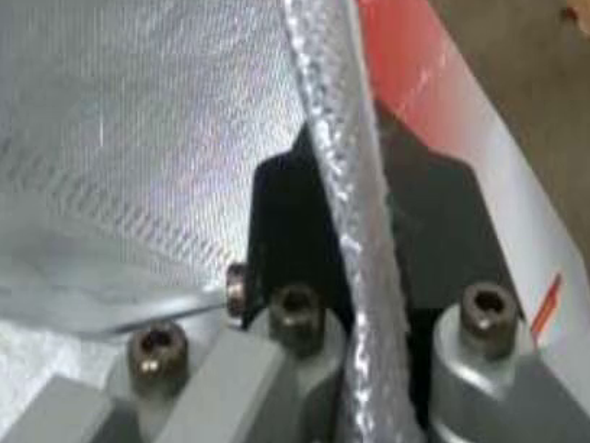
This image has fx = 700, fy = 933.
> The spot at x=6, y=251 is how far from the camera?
193 millimetres
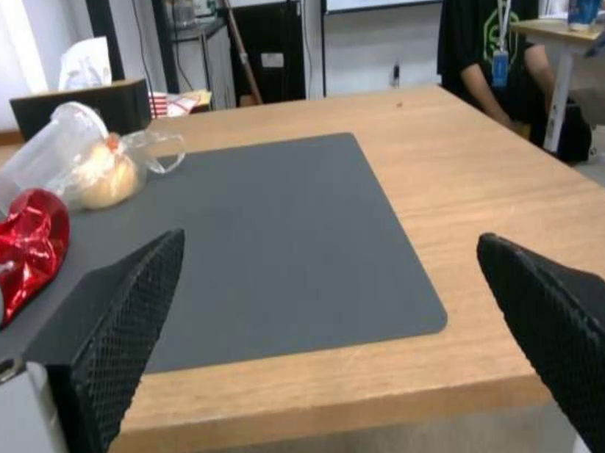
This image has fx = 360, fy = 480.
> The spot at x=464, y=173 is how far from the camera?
443 millimetres
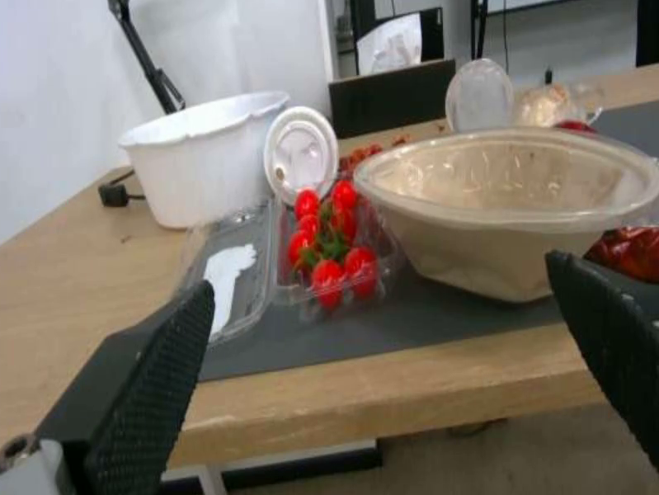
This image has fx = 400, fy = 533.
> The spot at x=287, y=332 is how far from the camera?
296 millimetres
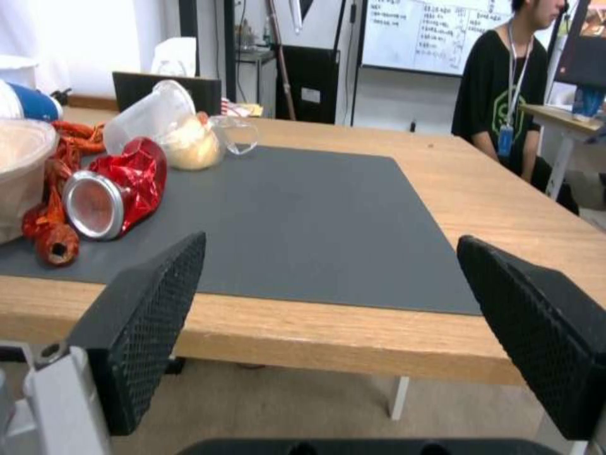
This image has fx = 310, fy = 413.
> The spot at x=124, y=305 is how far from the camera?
76 millimetres
